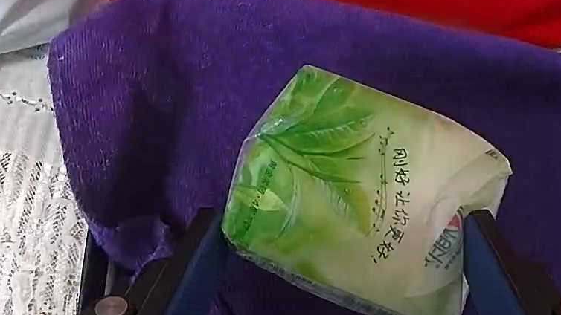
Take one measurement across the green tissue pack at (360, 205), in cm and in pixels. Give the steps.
Physical span: about 5.9 cm
Edge pixels: (326, 298), (401, 99)
Apparent span = sqrt((401 - 326)^2 + (298 - 99)^2) = 213 px
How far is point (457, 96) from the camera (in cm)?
20.3
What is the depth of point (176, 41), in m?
0.164
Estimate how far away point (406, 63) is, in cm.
19.2
